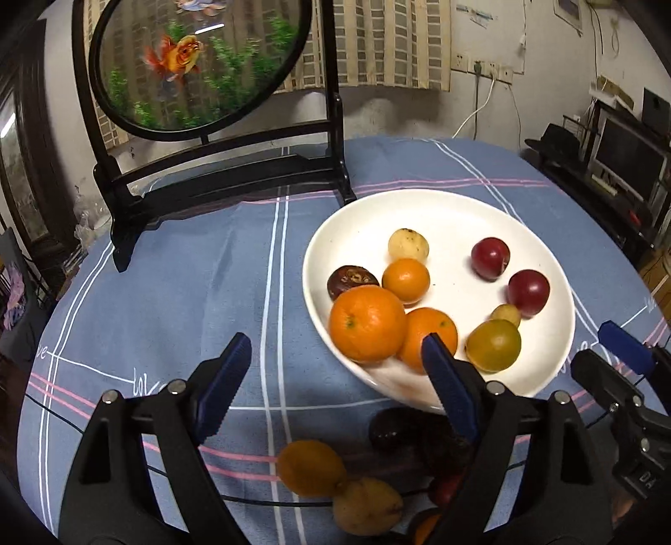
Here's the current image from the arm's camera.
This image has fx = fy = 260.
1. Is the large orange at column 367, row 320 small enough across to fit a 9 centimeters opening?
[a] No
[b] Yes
b
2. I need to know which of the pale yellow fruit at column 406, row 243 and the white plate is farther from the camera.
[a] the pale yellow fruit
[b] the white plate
b
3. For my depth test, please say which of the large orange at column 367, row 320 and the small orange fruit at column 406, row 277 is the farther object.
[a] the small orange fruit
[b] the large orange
a
